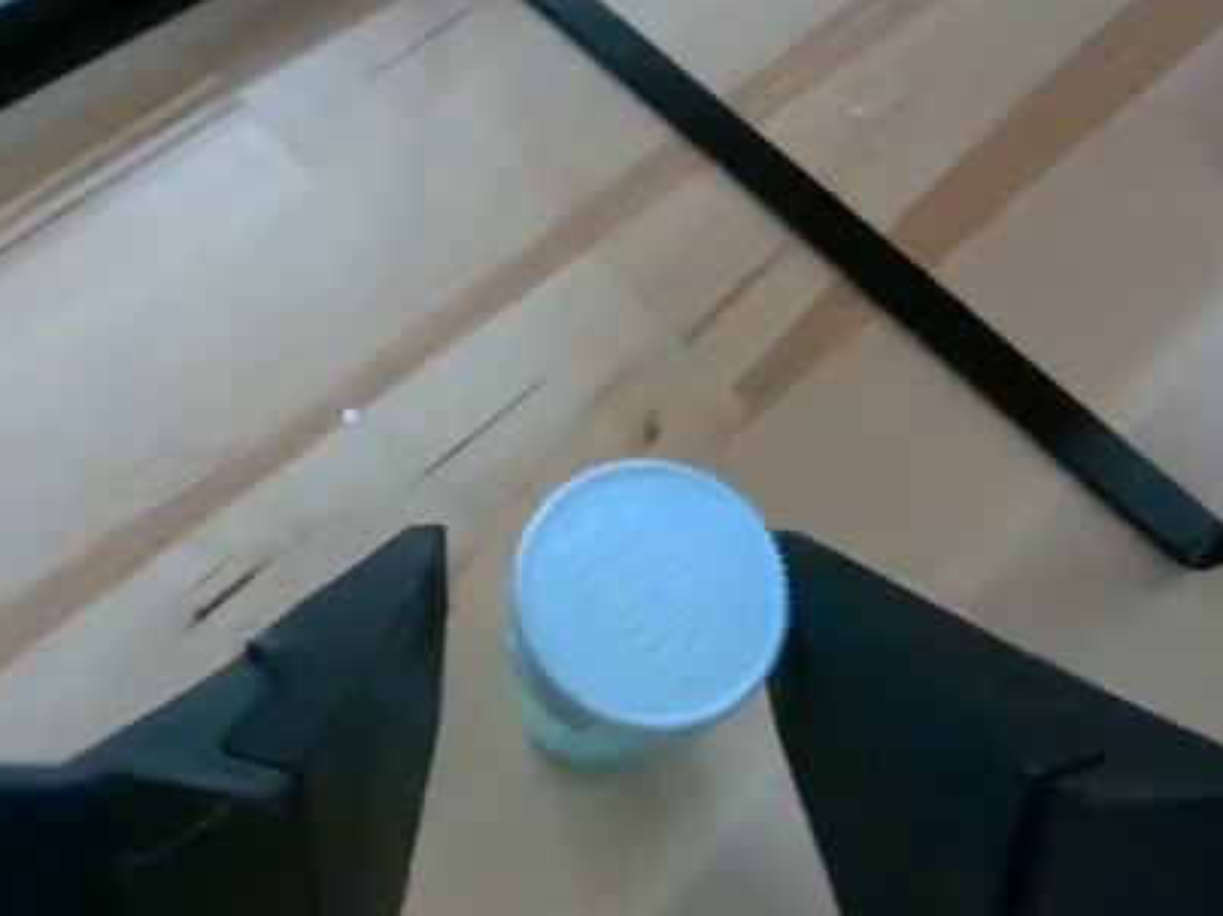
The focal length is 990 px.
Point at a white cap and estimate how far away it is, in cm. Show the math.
Location: (650, 605)
Edge pixels: (611, 461), (675, 738)
Size in pixels = √((675 − 611)² + (738 − 461)²) = 284 px
Real size ≈ 2.7 cm
Distance = focal length × real size / size in pixels = 990 × 2.7 / 284 = 9.4 cm
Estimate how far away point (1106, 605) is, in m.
0.15
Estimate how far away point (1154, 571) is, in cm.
15.5
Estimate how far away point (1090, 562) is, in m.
0.15
